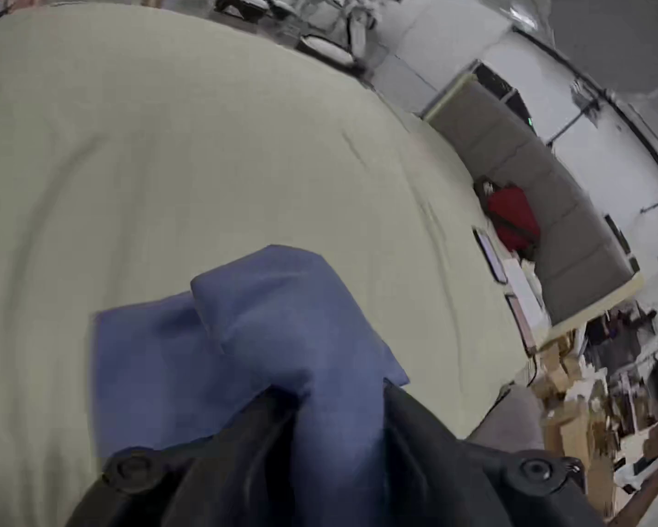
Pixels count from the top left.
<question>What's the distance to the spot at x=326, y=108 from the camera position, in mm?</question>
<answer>528 mm.</answer>
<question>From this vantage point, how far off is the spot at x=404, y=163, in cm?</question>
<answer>58.7 cm.</answer>
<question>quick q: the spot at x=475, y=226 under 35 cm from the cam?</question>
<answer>No.</answer>
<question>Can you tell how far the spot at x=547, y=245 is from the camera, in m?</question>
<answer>0.703 m.</answer>
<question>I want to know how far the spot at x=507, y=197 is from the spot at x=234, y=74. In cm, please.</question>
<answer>89.2 cm.</answer>
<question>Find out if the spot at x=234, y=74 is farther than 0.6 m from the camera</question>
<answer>No.</answer>
